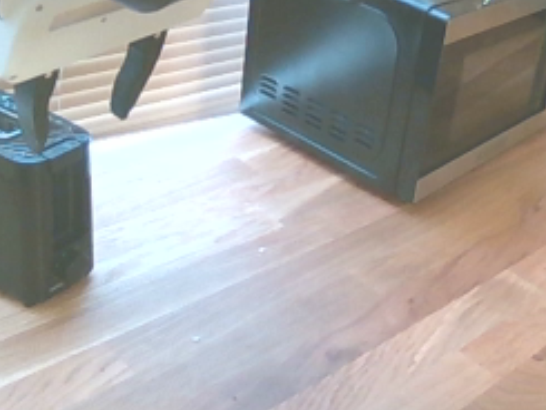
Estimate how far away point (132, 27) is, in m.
0.67
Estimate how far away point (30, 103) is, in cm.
66.2
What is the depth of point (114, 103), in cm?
76.2
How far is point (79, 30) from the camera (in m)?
0.62
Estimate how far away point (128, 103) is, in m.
0.75
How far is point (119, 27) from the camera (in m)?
0.66
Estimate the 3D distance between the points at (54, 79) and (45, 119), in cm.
4.0
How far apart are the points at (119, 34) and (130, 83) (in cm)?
8.7
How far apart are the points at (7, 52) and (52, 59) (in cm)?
3.9
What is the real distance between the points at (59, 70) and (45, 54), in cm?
3.7
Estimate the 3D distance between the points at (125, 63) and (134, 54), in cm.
1.5
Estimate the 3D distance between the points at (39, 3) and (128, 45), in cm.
15.8
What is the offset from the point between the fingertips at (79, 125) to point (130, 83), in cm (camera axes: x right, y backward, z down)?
3.9, -1.0, -3.5
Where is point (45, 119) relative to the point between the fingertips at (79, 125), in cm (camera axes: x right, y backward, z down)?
-0.3, 6.3, -0.6
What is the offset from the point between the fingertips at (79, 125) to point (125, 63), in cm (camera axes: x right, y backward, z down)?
3.7, -0.4, -5.2
